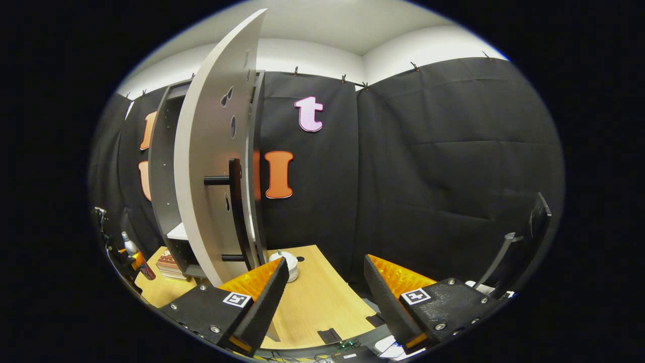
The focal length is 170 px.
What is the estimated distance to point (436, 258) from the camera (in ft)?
0.684

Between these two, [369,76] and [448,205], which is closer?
[448,205]

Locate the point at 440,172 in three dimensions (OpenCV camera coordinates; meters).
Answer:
(0.192, -0.024, 0.213)

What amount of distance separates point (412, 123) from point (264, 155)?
0.298 metres

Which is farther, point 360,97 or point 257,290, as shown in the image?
point 360,97

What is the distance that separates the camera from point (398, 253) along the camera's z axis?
282mm

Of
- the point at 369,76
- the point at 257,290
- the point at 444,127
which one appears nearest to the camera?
the point at 257,290

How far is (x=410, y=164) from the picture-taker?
0.265m

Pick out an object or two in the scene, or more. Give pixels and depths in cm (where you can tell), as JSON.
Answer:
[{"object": "grey cabinet", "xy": [166, 166]}, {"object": "dark bar handle", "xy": [234, 212]}, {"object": "monitor", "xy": [533, 227]}, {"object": "wooden table", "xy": [317, 303], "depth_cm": 17.6}, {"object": "bottle", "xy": [132, 249]}]

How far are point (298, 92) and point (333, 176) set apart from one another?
23.7cm

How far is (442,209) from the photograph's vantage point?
0.690ft

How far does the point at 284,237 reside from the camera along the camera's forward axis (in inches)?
13.52

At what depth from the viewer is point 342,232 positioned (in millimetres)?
383

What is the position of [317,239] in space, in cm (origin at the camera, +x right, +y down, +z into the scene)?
(-1.4, 14.8, 36.7)

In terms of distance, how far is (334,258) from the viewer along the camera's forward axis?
0.390 metres

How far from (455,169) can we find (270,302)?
287 millimetres

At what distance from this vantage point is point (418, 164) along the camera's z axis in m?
0.250

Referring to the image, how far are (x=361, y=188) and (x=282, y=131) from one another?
232 mm
